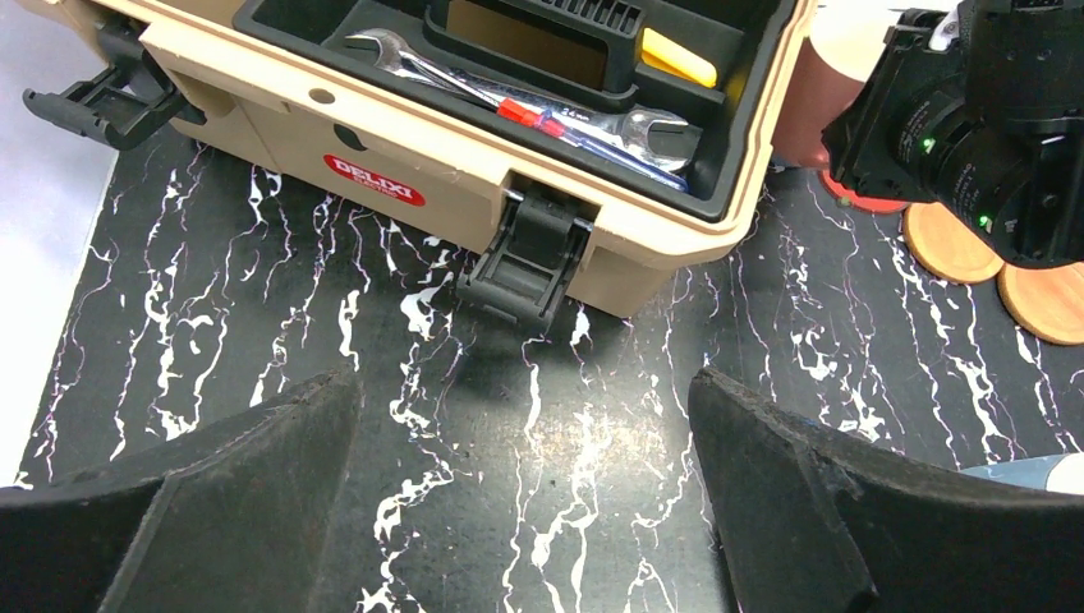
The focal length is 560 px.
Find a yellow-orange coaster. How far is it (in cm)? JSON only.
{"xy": [954, 254], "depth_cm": 47.1}
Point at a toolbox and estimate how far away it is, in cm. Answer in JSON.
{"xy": [592, 184], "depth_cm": 27.3}
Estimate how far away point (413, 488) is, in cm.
38.1
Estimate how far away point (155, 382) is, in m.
0.392
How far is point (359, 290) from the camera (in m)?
0.428
